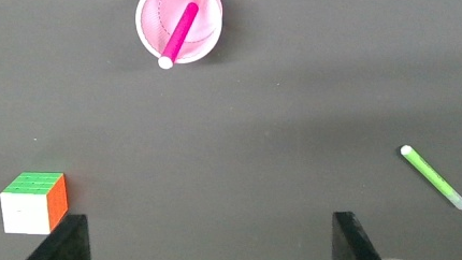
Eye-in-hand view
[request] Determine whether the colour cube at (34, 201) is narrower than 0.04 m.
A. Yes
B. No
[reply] B.
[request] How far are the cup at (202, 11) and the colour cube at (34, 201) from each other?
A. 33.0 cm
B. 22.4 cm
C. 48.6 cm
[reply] A.
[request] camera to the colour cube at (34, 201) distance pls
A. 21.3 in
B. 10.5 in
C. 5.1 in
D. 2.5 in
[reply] A.
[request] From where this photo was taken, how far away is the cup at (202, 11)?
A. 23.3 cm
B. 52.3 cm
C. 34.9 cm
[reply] B.
